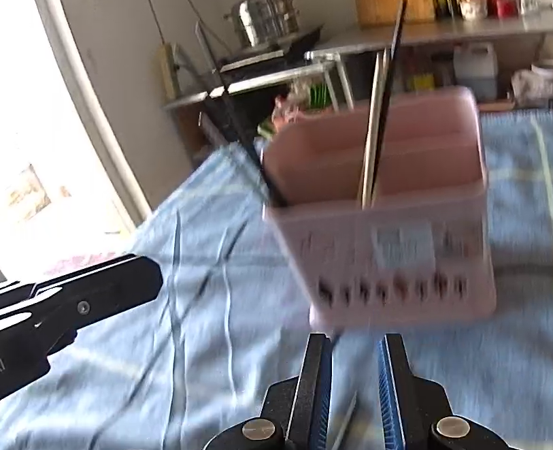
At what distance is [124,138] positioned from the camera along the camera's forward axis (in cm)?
147.7

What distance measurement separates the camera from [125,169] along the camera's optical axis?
152.7 centimetres

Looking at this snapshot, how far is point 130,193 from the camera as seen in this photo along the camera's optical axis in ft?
5.260

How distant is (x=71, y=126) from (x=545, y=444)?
166.3cm

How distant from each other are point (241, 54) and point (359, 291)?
1.305 m

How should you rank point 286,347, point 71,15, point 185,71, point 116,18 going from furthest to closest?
point 185,71
point 116,18
point 71,15
point 286,347

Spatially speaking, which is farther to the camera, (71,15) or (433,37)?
(71,15)

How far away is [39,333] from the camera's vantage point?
0.112 m

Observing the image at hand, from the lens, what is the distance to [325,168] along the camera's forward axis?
0.290 m

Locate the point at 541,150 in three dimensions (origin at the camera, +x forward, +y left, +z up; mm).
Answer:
(413, -304, 91)

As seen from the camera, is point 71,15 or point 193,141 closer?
point 71,15

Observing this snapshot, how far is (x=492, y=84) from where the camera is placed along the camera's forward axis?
130.7 cm

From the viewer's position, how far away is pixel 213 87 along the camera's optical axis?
5.063 ft

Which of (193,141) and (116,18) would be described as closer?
(116,18)

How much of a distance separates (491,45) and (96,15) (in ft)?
4.699

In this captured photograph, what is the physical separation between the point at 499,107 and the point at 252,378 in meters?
1.398

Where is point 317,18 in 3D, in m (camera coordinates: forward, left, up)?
(1.618, -0.143, 0.872)

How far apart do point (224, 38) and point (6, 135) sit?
245.8cm

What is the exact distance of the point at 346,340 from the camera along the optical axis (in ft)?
0.986

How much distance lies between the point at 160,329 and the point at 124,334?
0.049 metres

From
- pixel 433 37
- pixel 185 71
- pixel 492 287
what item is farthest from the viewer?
pixel 185 71

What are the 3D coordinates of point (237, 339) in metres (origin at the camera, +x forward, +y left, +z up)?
(0.343, 0.034, -0.095)

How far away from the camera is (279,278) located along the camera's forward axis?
15.39 inches
